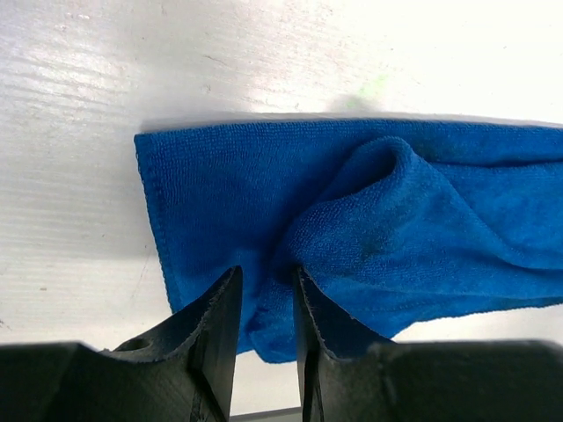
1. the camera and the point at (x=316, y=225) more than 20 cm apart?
no
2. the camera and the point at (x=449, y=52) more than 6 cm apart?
yes
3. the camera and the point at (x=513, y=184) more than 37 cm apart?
no
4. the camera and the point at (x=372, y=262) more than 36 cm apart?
no
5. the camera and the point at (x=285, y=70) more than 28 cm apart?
no
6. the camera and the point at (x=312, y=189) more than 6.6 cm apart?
yes
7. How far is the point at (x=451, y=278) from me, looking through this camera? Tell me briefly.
Somewhere near 18.9 cm.
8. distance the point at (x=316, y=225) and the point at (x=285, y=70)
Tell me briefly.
It's about 6.2 cm.
